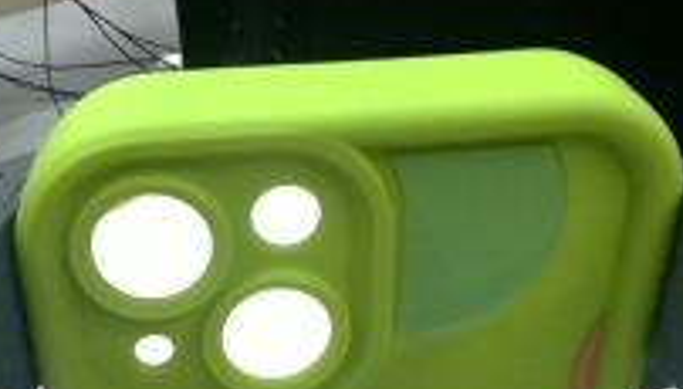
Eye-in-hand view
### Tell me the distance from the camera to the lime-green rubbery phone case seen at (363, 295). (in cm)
8.5

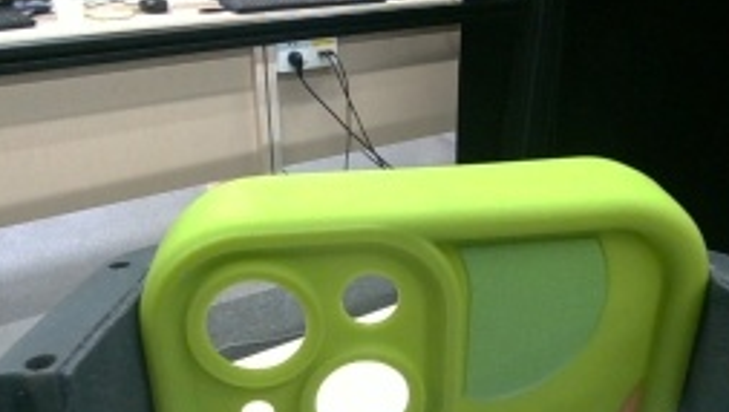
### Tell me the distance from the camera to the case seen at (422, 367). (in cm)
7.9

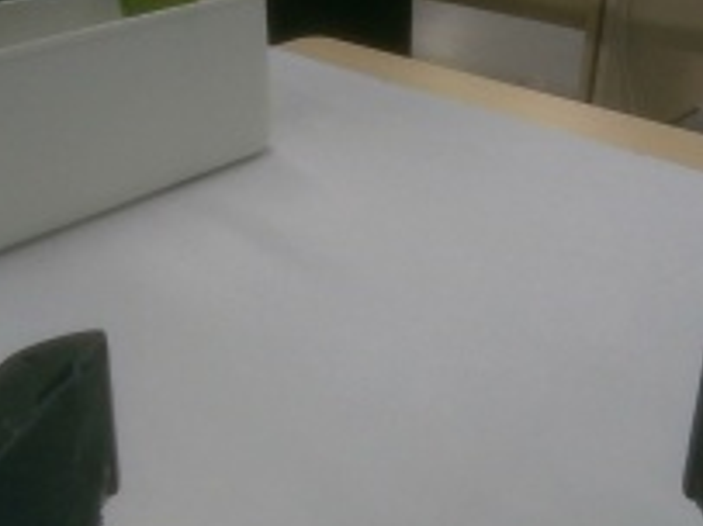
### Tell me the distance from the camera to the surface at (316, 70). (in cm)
58.5

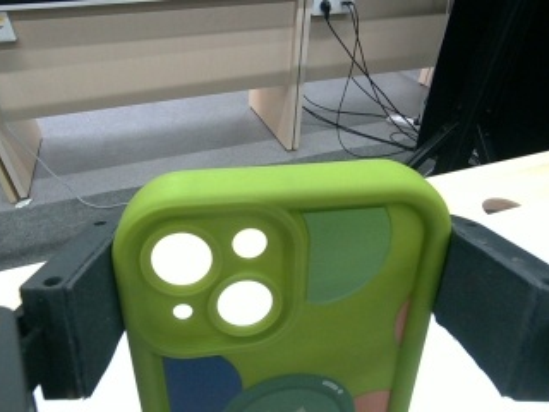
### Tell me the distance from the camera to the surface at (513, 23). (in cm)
114.5

